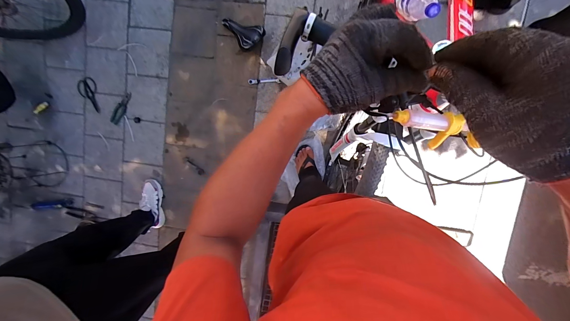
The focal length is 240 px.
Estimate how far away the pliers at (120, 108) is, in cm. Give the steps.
Edges: (131, 93), (111, 122)
Physical size parallel to the image plane ~ 20.2 cm
Size in pixels = sqrt((131 - 111)**2 + (122 - 93)**2) = 35 px
Distance = focal length * physical size / size in pixels = 240 * 20.2 / 35 = 138.5 cm
